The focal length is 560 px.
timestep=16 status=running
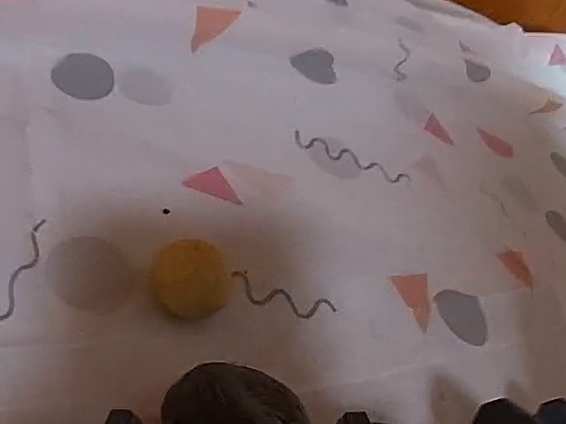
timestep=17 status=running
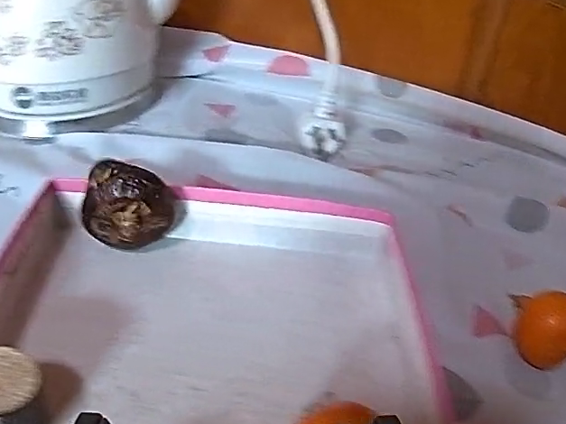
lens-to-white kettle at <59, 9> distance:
325 millimetres.
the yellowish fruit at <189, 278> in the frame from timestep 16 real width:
26 millimetres.
